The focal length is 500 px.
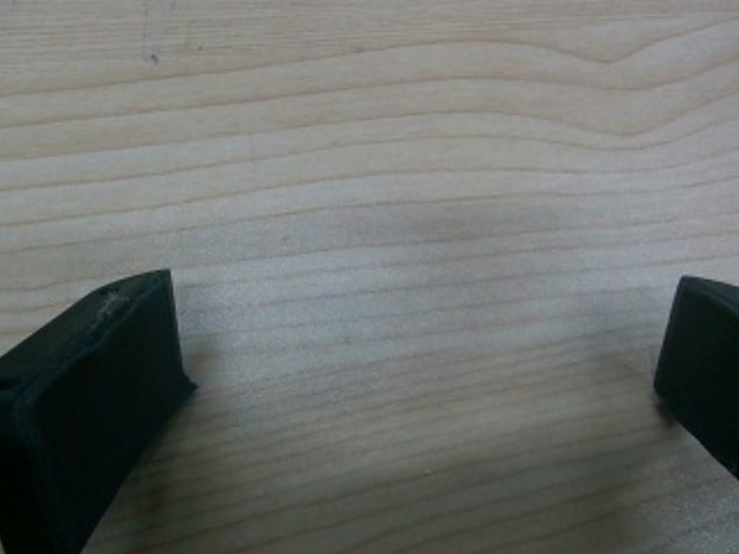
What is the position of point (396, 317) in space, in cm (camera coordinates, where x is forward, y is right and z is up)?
(10.4, 0.6, -0.8)

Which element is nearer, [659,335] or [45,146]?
[659,335]

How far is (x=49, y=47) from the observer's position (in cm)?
13.7

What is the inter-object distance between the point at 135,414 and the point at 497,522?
6.3cm

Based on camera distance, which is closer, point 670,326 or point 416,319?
point 670,326

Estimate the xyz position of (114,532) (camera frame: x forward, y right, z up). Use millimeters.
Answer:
(88, -45, -45)

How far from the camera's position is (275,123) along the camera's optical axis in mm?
126

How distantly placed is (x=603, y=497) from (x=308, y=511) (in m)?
0.05

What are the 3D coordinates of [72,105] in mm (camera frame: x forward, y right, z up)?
(128, -76, 44)

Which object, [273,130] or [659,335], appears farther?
[273,130]

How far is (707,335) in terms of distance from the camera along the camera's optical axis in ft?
0.23

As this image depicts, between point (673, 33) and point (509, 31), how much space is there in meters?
0.05

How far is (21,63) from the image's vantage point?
134 millimetres

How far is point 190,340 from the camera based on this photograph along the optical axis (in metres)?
0.10

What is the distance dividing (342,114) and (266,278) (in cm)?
4.8

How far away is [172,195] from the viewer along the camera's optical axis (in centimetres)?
11.7

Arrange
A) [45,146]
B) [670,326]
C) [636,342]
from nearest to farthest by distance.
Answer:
[670,326] < [636,342] < [45,146]

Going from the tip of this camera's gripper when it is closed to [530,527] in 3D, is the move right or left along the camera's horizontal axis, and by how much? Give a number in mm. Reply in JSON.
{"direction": "right", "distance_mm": 18}

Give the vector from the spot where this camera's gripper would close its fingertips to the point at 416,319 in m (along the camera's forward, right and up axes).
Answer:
(-0.009, 0.000, -0.001)

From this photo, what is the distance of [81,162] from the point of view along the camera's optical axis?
121 mm

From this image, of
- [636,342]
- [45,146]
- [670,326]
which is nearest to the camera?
[670,326]

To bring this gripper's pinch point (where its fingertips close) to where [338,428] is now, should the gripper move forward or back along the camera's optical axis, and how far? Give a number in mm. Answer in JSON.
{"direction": "back", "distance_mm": 18}

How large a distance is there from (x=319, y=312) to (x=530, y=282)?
45 millimetres

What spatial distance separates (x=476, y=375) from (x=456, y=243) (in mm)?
30

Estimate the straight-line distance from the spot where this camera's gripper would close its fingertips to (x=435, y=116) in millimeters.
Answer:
50

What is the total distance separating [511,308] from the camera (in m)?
0.10

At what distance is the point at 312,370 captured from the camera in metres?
0.10
